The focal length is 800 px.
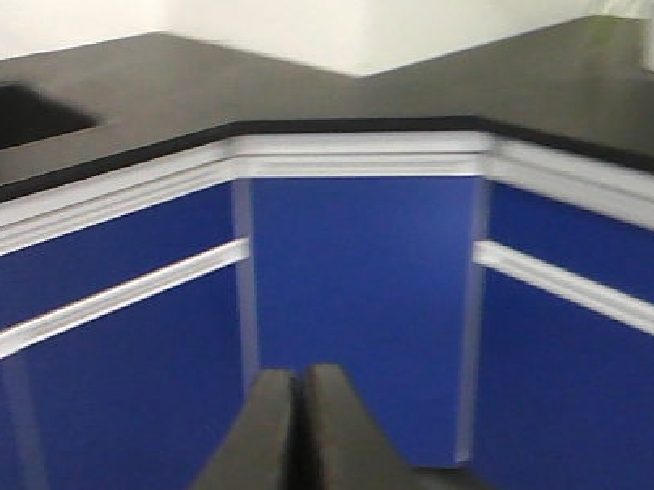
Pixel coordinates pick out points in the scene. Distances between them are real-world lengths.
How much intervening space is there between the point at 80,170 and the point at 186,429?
0.52 metres

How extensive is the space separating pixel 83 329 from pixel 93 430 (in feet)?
0.58

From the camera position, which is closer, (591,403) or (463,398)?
(591,403)

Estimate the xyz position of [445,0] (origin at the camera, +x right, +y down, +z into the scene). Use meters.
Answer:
(0.216, -0.446, 1.448)

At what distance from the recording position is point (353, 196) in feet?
4.08

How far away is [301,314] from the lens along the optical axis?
1.35m

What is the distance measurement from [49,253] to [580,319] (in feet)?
2.46

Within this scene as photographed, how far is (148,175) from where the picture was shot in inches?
44.24

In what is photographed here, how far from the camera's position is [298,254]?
1.29m

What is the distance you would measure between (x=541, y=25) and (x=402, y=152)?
2.113 ft

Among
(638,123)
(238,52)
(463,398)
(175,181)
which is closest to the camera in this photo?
(638,123)

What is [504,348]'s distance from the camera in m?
1.30

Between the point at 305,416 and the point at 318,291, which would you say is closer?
the point at 305,416

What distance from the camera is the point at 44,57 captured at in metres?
1.64

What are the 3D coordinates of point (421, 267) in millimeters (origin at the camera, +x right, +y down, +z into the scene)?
(152, 36, 1288)

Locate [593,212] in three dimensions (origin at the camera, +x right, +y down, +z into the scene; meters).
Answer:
(0.361, -0.045, 1.099)

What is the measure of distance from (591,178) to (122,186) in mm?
636

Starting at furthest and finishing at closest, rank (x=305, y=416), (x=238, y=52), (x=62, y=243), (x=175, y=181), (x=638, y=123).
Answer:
(x=238, y=52) > (x=175, y=181) > (x=62, y=243) > (x=638, y=123) > (x=305, y=416)

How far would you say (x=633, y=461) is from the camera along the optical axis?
1164 mm

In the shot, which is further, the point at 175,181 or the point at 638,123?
the point at 175,181

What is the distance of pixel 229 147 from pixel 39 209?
11.93 inches

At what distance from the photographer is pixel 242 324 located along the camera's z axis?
53.00 inches

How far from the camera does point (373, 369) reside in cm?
138.8
